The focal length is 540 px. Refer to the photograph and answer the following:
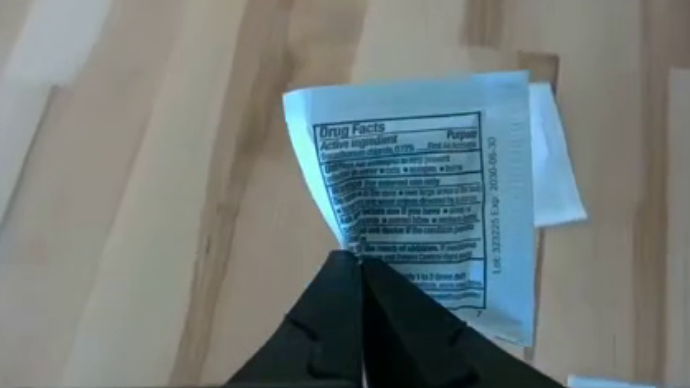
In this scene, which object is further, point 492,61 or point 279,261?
point 492,61

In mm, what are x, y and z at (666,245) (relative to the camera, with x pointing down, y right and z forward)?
(19, 119, 204)

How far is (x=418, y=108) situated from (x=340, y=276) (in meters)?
0.036

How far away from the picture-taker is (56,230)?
0.747ft

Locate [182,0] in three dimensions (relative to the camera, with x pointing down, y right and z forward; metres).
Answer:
(-0.097, -0.082, 0.263)

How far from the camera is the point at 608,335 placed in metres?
0.196

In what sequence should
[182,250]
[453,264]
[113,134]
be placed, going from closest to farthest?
[453,264], [182,250], [113,134]

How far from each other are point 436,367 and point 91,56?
251 millimetres

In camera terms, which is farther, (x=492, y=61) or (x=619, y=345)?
(x=492, y=61)

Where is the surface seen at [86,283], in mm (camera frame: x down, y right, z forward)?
(37, -109, 219)

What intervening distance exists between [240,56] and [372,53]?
0.062 m

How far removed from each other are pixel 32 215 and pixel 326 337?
0.693 feet

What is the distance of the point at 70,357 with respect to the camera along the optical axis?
0.686 ft

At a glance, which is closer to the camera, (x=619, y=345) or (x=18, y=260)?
(x=619, y=345)

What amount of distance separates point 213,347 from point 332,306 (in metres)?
0.140

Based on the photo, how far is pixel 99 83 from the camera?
251 mm

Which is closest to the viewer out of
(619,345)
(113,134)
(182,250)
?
(619,345)

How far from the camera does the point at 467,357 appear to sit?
0.221 feet

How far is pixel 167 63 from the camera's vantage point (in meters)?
0.251

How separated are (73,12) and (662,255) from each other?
290mm

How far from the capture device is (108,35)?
0.852 feet

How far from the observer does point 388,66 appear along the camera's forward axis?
0.240 meters

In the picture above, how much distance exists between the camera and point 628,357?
0.632ft
